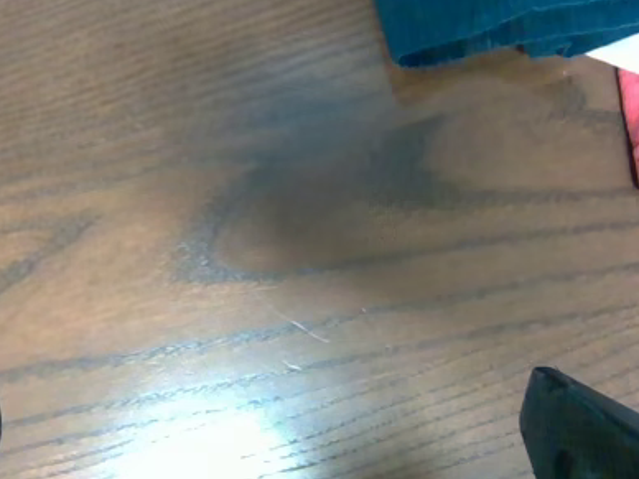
- Checking: how far is the spot at pixel (419, 94) from my camera right now, in cm? Digits only.
= 23.4
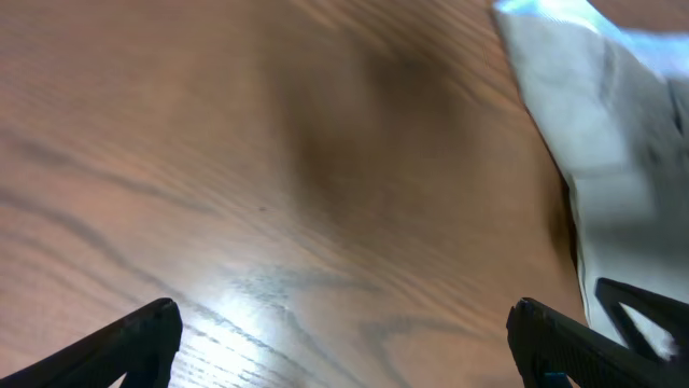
- Checking: how far is the shorts seen at (603, 120) from my camera right now, in cm? Digits only.
= 31.4
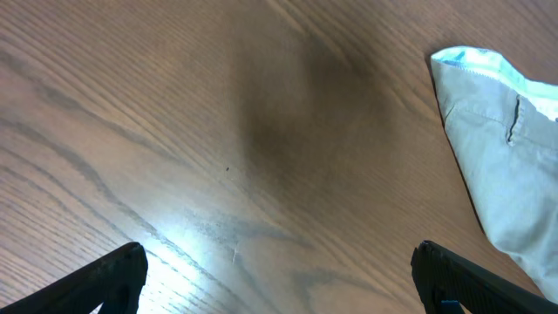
- Checking: how far is the shorts seen at (505, 166) from my camera right now, in cm? Digits only.
= 32.5
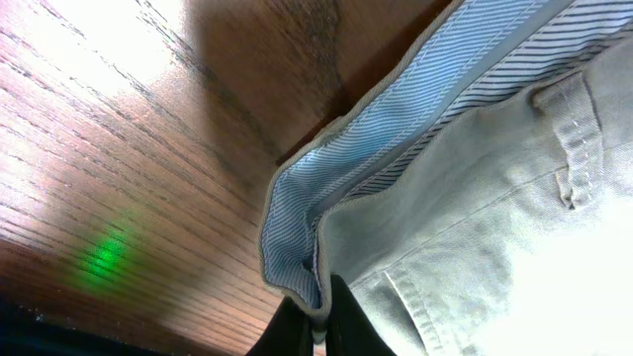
- Checking: how far is the spot at pixel (69, 159) from my camera right now, in cm? Digits only.
= 8.1
